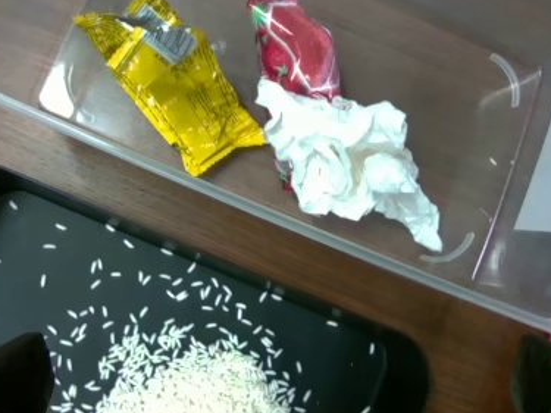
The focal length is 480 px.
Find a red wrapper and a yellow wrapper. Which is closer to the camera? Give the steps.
Red wrapper: pixel (293, 40), depth ≈ 26.0 cm
Yellow wrapper: pixel (165, 69), depth ≈ 23.6 cm
Compare the depths: 23.6 < 26.0
Closer: yellow wrapper
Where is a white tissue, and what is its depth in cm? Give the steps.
Position in the image: (338, 138)
Opposite edges: (336, 213), (368, 106)
Size in the image = √((368 - 336)² + (213 - 106)²) = 112 px
Real size ≈ 6.1 cm
Depth = focal length × real size / size in the image = 480 × 6.1 / 112 = 26.1 cm
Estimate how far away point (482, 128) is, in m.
0.312
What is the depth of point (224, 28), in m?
0.300
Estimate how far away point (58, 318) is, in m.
0.266
